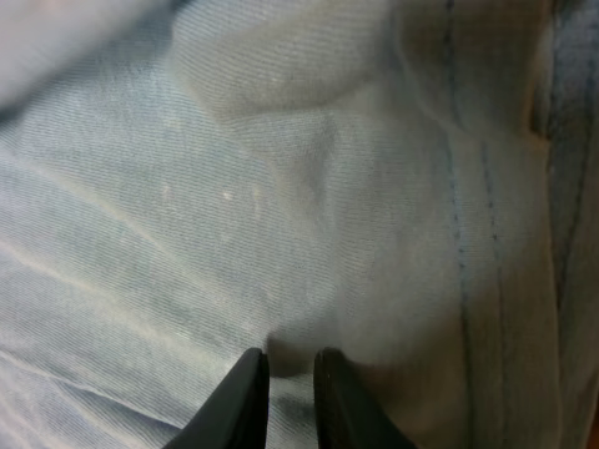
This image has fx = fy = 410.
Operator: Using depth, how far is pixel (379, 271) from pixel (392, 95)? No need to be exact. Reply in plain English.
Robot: About 4 cm, straight-line.
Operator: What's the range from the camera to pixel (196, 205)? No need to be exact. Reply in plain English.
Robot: Roughly 11 cm.
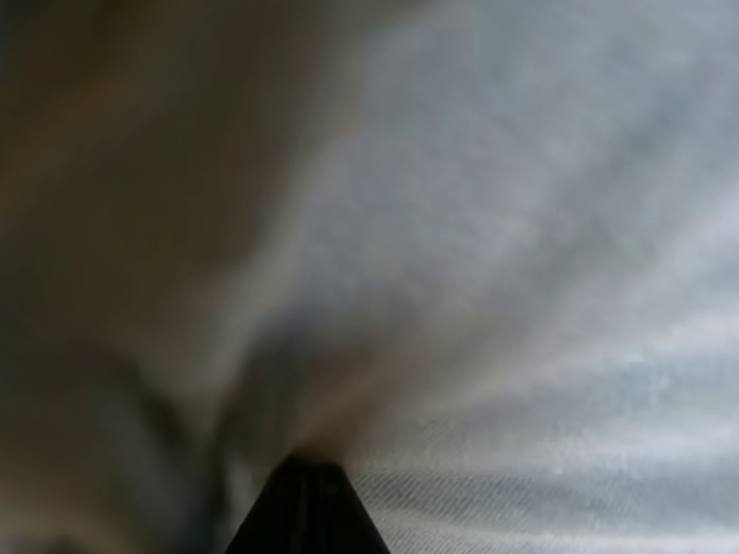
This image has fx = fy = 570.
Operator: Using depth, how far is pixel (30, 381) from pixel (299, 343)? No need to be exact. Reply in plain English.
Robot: About 4 cm, straight-line.
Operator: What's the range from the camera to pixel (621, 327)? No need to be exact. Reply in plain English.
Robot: Roughly 9 cm.
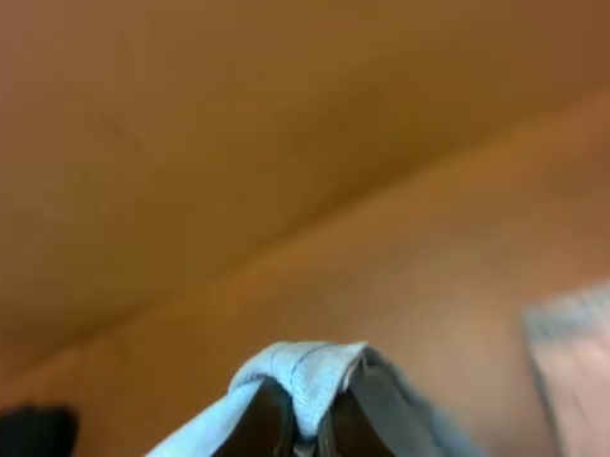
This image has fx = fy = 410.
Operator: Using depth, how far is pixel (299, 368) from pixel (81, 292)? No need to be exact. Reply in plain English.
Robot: About 66 cm, straight-line.
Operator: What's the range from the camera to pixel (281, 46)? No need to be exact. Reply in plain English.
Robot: Roughly 40 cm.
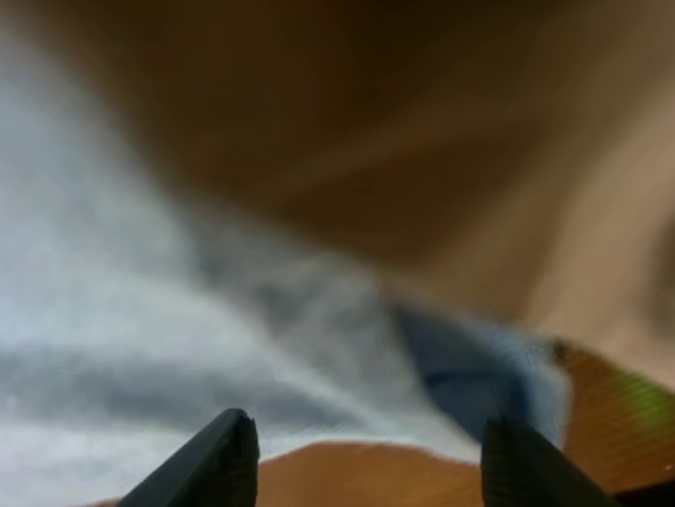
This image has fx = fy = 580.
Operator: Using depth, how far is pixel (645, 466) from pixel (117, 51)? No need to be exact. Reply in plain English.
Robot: About 19 cm, straight-line.
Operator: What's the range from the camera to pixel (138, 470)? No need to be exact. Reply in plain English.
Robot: Roughly 17 cm.
